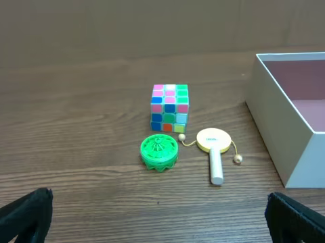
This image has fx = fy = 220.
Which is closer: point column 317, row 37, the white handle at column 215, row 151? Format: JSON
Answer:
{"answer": "white handle at column 215, row 151"}
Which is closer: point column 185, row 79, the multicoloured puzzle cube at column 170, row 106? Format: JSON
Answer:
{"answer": "multicoloured puzzle cube at column 170, row 106"}
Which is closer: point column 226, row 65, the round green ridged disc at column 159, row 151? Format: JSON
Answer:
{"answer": "round green ridged disc at column 159, row 151"}
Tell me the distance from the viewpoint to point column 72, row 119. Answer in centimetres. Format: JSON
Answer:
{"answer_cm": 39.8}
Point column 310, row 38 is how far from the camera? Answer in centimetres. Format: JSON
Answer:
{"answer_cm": 60.6}
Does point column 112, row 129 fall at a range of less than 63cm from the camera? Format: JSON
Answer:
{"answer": true}
